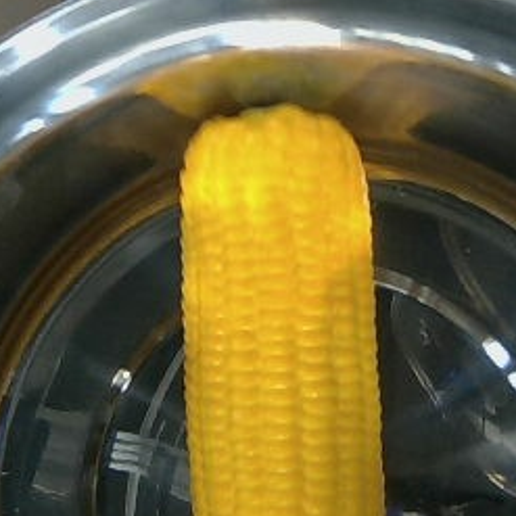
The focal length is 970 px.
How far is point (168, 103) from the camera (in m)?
0.242
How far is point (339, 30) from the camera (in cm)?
22.6
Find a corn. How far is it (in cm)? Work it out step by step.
Position in the image: (276, 218)
Edges: (187, 376), (377, 368)
Size in the image = sqrt((377 - 187)**2 + (376 - 368)**2) = 190 px
Physical size ~ 4.6 cm
Distance from the camera = focal length * physical size / size in the image = 970 * 4.6 / 190 = 23.5 cm
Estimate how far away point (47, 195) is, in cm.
25.0
